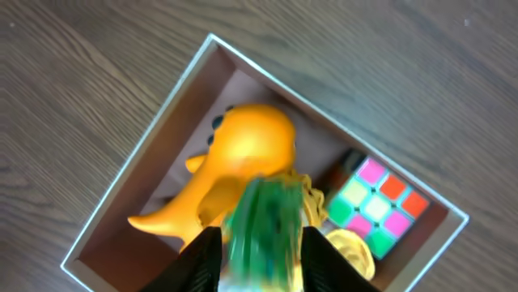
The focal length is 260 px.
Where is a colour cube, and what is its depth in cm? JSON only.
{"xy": [376, 206], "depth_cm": 18.9}
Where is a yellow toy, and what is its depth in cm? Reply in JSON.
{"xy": [251, 153], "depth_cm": 19.4}
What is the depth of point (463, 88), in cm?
23.1
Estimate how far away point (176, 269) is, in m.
0.063
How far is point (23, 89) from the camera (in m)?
0.275
